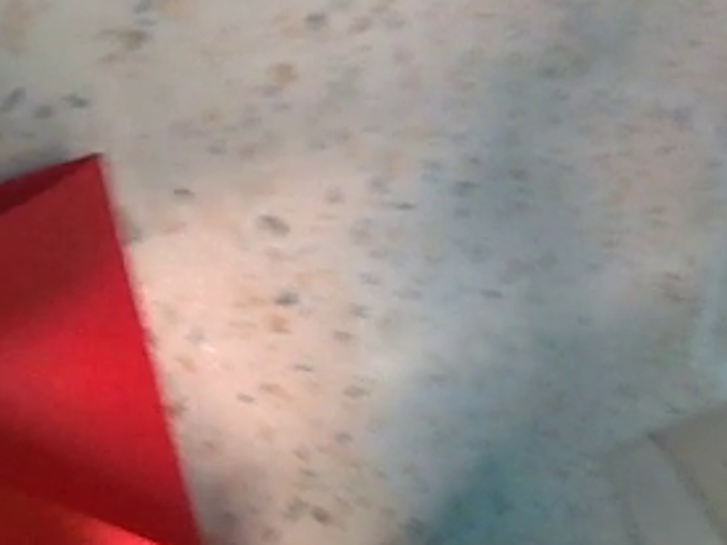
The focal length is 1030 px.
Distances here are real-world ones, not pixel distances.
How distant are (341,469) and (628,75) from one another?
3.65 inches

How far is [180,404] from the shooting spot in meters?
0.129

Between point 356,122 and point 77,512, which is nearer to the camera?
point 77,512

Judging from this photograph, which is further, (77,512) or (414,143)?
(414,143)

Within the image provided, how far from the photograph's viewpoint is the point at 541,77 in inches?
6.74

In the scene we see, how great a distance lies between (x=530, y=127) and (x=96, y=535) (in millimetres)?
95

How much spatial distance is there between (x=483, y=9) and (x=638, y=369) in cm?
9.5

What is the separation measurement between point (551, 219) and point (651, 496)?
0.060 m

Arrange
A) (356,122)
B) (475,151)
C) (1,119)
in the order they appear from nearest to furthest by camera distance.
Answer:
(1,119), (356,122), (475,151)

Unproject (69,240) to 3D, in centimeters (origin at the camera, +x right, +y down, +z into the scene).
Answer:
(-3.2, -0.3, 11.2)

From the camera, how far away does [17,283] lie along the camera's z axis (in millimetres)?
109

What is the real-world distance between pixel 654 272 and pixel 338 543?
9.5cm

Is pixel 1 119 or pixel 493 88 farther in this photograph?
pixel 493 88

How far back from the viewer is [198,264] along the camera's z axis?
0.127 metres

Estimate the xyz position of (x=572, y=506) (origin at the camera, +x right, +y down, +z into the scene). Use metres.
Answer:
(0.042, 0.047, 0.208)

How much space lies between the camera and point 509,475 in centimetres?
18.9

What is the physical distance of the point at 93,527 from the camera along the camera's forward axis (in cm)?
12.2

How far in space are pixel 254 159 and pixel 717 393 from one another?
0.532 feet

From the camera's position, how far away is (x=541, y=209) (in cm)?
17.9

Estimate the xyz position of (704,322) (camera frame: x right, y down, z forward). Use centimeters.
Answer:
(7.9, 1.1, 23.7)

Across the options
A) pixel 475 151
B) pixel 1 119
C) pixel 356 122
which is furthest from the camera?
pixel 475 151

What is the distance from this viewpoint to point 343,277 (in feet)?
0.479

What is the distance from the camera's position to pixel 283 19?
12.9cm
